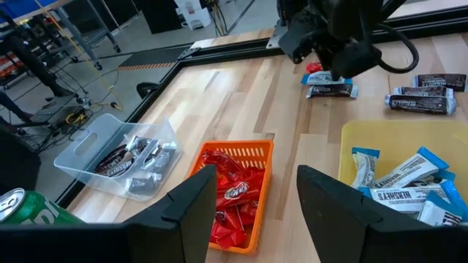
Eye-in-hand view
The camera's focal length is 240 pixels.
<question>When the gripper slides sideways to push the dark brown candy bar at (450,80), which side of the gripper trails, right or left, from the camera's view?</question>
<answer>left</answer>
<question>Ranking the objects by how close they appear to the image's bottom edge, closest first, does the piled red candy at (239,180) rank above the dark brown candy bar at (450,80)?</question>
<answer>yes</answer>
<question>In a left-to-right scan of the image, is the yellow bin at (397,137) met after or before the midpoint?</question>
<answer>after</answer>
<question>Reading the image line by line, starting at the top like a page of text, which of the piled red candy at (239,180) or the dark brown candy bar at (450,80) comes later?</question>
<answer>the piled red candy</answer>
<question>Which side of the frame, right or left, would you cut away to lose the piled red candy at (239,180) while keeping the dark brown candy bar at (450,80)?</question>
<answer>left</answer>
